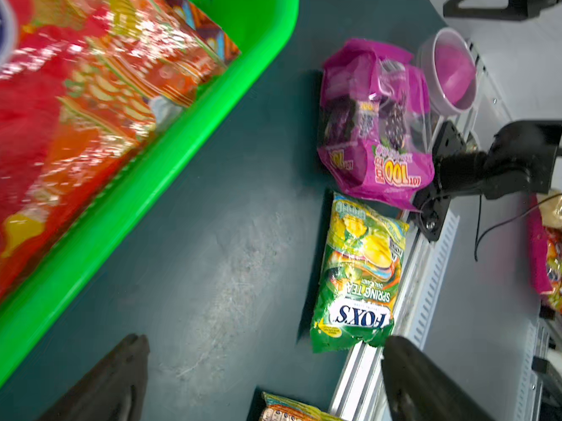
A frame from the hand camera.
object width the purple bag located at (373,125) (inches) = 5.3
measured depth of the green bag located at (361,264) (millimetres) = 324
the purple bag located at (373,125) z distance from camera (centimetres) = 29.9
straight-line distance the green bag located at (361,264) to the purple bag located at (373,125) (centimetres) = 14.6
